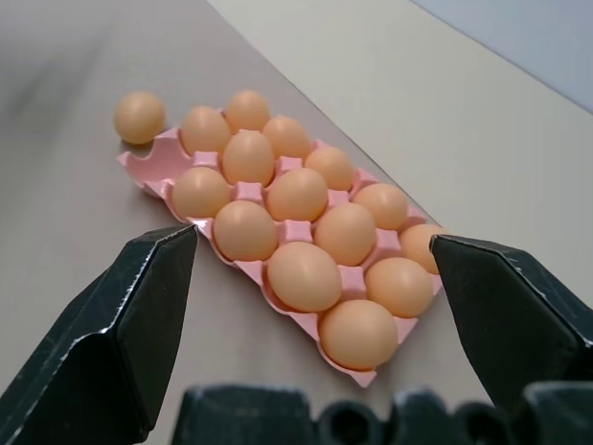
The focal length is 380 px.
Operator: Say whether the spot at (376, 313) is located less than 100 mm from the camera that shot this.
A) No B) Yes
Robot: A) No
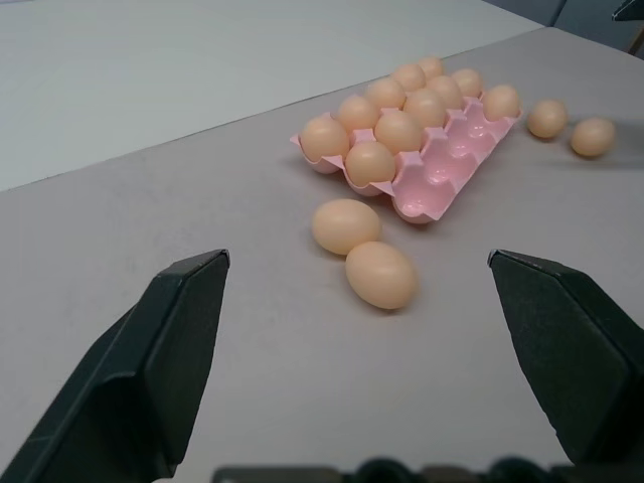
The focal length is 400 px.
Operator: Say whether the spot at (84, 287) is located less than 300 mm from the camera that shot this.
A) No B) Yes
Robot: B) Yes
